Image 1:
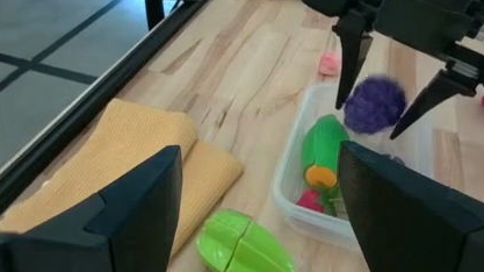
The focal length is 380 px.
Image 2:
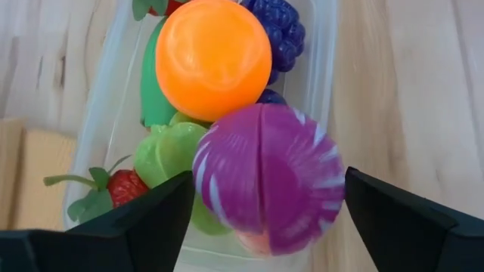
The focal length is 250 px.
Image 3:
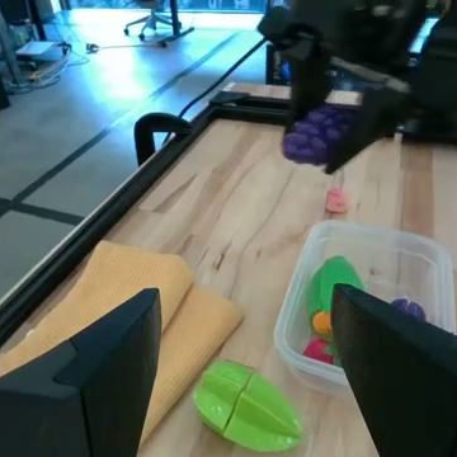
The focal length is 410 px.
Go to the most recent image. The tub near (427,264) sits 326 millimetres from the gripper's fingertips.
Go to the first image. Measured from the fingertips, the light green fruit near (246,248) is 193 millimetres away.
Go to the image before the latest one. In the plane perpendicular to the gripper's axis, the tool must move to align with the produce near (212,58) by 22 millimetres to the left and 53 millimetres up.
